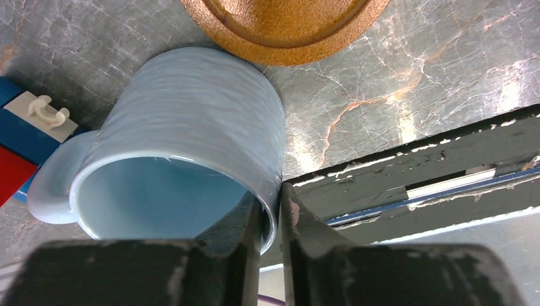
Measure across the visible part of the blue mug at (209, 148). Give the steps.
Physical size ~ 12.3 cm
Edges: (74, 136), (284, 155)
Size in the image = sqrt((284 - 74)**2 + (155 - 136)**2) = 211 px
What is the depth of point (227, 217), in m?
0.095
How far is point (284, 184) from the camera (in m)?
0.135
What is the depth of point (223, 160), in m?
0.105
